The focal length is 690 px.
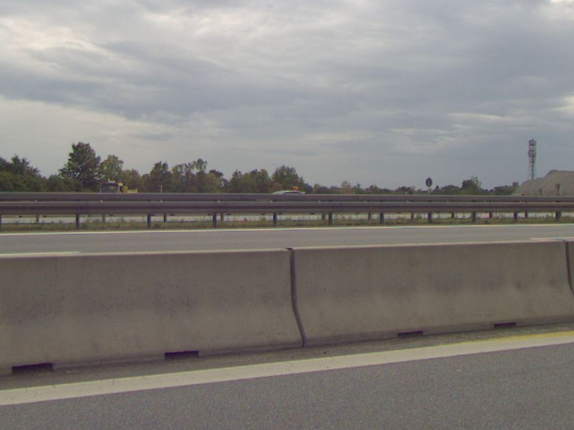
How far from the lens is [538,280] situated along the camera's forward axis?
7.85 metres

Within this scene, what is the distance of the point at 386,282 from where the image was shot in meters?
6.86

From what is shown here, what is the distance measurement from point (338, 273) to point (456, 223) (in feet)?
51.4

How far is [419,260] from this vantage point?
704 centimetres

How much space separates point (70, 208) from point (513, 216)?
52.5 feet

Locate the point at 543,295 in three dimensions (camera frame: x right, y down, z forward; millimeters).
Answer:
(2697, 804, 7803)

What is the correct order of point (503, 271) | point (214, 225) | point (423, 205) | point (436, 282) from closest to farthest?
point (436, 282)
point (503, 271)
point (214, 225)
point (423, 205)

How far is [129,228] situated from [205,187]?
5.82 meters

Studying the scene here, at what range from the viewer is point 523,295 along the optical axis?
765cm

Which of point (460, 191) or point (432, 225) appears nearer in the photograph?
point (432, 225)

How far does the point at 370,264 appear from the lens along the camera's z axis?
6.76m

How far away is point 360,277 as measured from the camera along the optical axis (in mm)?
6719

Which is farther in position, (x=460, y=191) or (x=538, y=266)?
(x=460, y=191)

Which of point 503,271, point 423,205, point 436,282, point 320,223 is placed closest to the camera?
point 436,282

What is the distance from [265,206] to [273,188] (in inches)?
132

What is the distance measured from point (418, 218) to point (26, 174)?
178 ft

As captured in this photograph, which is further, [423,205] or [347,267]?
[423,205]

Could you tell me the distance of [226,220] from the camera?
65.8 feet

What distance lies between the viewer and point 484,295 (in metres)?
7.43

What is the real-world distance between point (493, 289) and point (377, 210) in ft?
50.2

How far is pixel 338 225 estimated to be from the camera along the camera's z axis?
19.6m

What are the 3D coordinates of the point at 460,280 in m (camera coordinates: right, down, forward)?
(1.73, 0.63, 7.30)

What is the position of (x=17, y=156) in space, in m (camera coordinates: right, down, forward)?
(-30.13, -6.22, 73.41)
